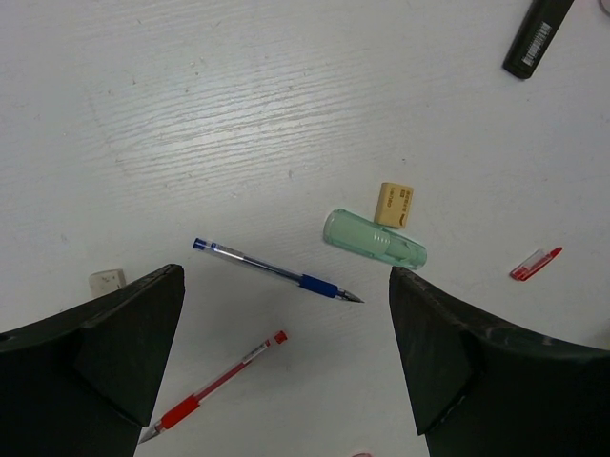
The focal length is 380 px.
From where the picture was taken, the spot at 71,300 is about 10.5 inches away.
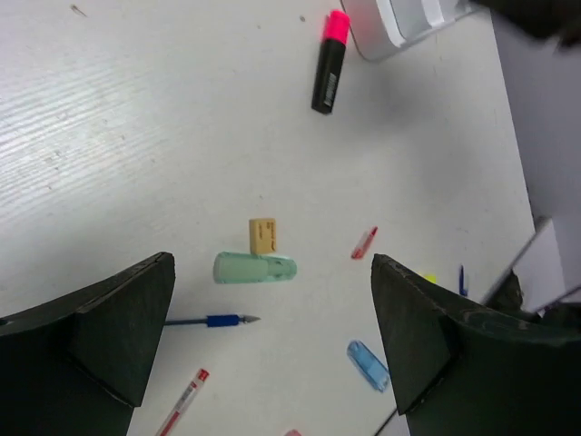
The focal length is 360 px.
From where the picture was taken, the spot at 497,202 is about 23.7 inches away.
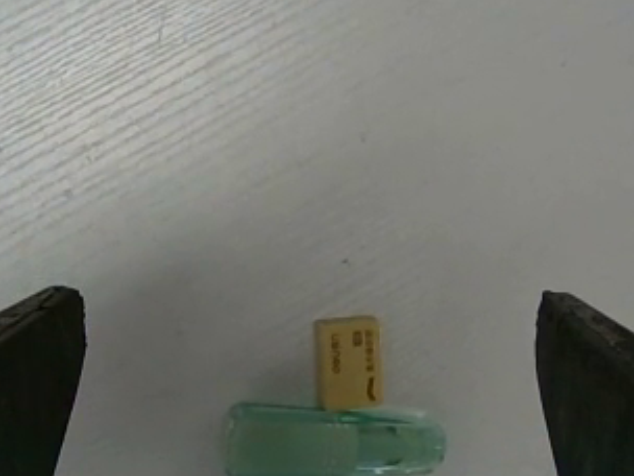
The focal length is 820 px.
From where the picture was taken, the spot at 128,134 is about 11.4 inches away.
